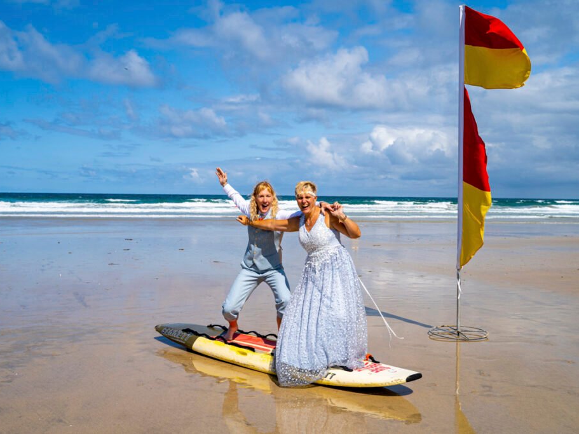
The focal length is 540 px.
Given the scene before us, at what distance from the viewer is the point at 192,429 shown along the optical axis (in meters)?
3.99

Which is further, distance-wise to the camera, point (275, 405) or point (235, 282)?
point (235, 282)

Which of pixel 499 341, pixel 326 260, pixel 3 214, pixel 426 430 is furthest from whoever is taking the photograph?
pixel 3 214

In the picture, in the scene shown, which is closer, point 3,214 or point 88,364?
point 88,364

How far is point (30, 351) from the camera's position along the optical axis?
5759mm

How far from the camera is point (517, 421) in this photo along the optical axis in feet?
13.6

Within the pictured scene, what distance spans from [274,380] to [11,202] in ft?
165

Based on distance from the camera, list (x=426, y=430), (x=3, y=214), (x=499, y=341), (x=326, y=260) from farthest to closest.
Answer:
(x=3, y=214) → (x=499, y=341) → (x=326, y=260) → (x=426, y=430)

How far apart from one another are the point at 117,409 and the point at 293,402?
1431mm

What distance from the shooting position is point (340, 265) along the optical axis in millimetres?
5038

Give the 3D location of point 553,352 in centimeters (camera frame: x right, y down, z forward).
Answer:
(291, 149, 594)

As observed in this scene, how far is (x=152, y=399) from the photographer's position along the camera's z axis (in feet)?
15.0

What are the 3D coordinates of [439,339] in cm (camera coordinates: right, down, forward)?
(180, 147, 647)

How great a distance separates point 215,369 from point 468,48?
4.89m

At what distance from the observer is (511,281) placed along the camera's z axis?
1053 cm

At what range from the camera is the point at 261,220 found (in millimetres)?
5658

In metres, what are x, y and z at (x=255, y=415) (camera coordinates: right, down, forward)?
(-0.27, 1.58, 4.27)

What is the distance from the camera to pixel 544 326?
7030 millimetres

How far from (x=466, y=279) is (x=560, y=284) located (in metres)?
1.69

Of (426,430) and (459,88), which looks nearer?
(426,430)

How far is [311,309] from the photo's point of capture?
5.02 metres

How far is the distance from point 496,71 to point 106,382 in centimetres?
565

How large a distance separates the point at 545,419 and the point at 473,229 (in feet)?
9.55
